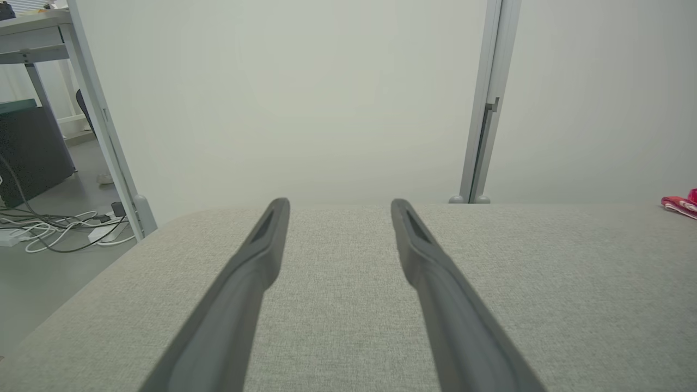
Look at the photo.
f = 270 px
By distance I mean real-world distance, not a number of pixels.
Prompt: Any idea how far point (425, 343) is from point (311, 139)?
Response: I'd say 58.6 cm.

Prompt: Verify: point (311, 139) has smaller depth from the camera than point (556, 230).
Response: No

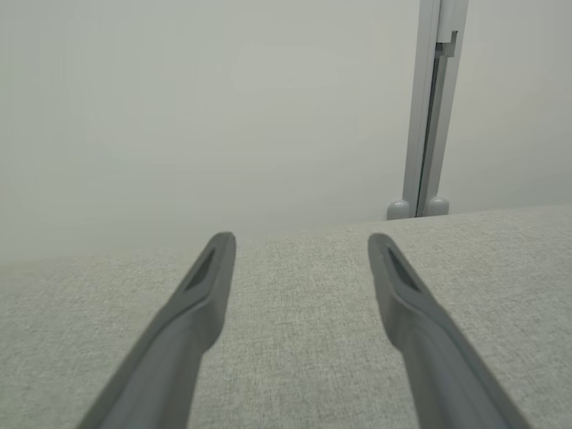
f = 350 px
Prompt: Any idea how far point (570, 191) is from point (496, 156)?
Response: I'd say 18.8 cm.

Prompt: Verify: point (570, 191) has smaller depth from the camera than point (515, 97).
Response: No

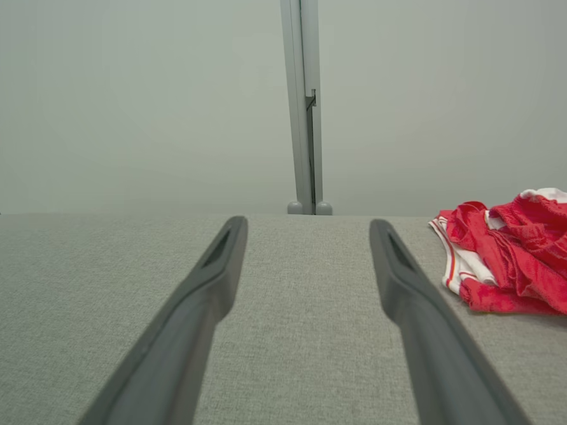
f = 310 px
Prompt: Any idea how far point (66, 13) is from point (207, 79)?
Response: I'd say 32.7 cm.

Prompt: Verify: point (262, 376) has smaller depth from the camera than point (176, 62).
Response: Yes

